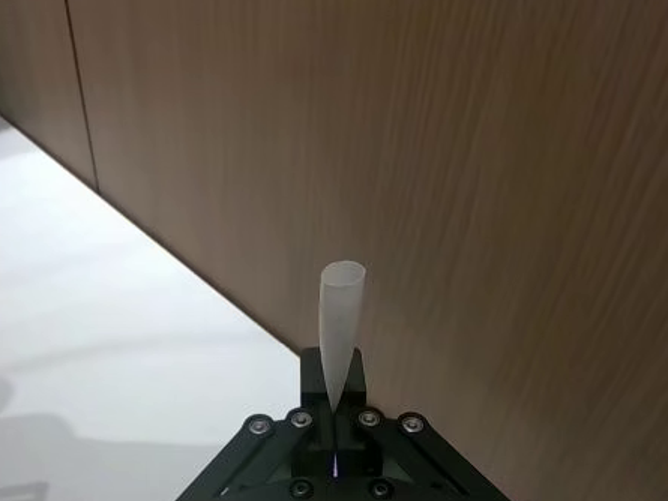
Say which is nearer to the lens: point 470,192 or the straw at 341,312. The straw at 341,312.
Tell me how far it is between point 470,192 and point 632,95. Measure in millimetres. Roughly 97 mm.
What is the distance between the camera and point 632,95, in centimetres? Roughly 24.8 cm.
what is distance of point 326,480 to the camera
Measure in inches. Roughly 4.9 in.
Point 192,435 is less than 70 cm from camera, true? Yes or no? Yes.
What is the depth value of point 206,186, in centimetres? Roughly 50.7 cm.
